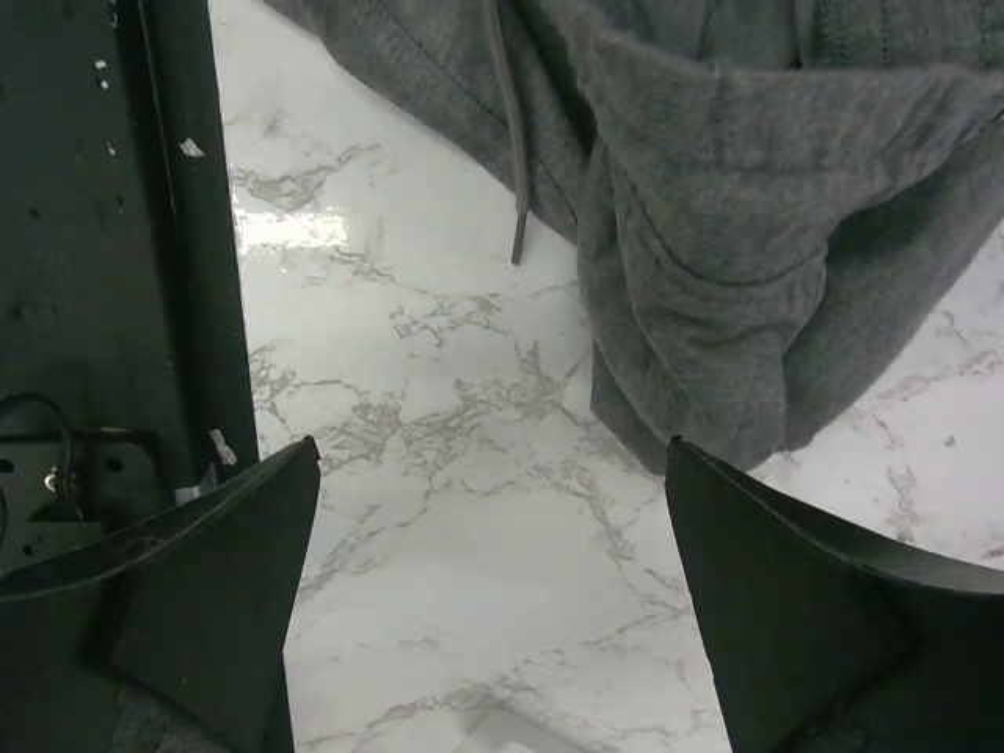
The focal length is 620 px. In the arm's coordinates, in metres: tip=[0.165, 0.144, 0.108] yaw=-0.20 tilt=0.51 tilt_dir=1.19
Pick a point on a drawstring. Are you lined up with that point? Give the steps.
Drawstring: pixel (493, 22)
Spot straight below the gripper: (467, 340)
Error right in the image ~ 0.008 m
Error up in the image ~ 0.107 m
Image right, in the arm's axes = (cos(yaw), sin(yaw)) = (cos(-0.20), sin(-0.20)) = (0.980, -0.199)
Image up, in the arm's axes = (-sin(yaw), cos(yaw)) = (0.199, 0.980)
Move = error right * image right + error up * image up = 0.008 * (0.980, -0.199) + 0.107 * (0.199, 0.980) = (0.029, 0.103) m
New position = tip + move = (0.165, 0.144) + (0.029, 0.103) = (0.194, 0.247) m
Distance to move = sqrt(0.029**2 + 0.103**2) = 0.107 m
Lined up (within 0.02 m)? 0.107 >= 0.02, so no
